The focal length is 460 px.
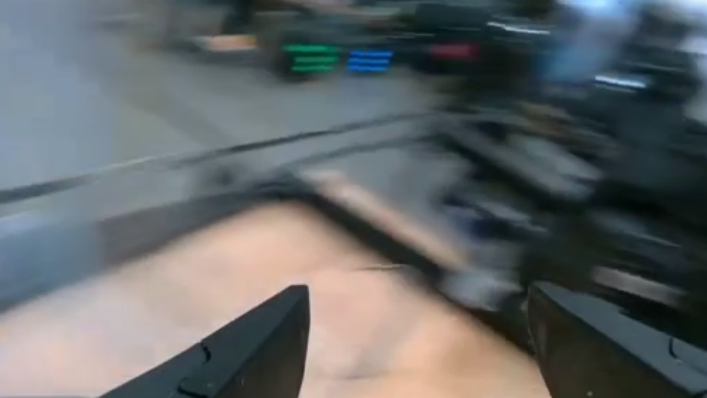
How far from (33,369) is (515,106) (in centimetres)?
89.4

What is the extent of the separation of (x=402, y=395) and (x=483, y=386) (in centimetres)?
11.9

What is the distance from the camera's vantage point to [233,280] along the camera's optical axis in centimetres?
47.9

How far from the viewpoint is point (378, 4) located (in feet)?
13.722

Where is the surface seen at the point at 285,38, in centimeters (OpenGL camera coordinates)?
(-61.0, 145.3, -424.0)

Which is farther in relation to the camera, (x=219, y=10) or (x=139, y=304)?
(x=219, y=10)

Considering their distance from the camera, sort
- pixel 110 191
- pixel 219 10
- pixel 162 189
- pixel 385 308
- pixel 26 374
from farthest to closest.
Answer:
1. pixel 219 10
2. pixel 385 308
3. pixel 162 189
4. pixel 110 191
5. pixel 26 374

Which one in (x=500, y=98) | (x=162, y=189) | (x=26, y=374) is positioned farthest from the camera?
(x=500, y=98)

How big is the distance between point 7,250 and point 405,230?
52.6 cm

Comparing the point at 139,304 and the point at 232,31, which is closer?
the point at 139,304

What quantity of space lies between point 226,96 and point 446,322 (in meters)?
3.319

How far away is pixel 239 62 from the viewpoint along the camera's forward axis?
14.306ft

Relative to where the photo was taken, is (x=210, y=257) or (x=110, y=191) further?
(x=210, y=257)

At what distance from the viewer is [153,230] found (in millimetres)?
466

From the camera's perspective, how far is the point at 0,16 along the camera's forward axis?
10.182ft

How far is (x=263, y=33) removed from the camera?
4183 millimetres

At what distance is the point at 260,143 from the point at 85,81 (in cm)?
107.1

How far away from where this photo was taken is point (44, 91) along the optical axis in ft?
8.191

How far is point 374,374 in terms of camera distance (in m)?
0.444

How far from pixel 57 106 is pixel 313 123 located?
6.100 ft

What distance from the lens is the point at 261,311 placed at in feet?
0.291

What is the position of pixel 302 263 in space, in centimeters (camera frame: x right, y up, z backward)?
(-6.2, -7.9, -56.1)

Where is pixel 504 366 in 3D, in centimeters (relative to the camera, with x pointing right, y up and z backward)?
(18.7, -20.7, -54.9)
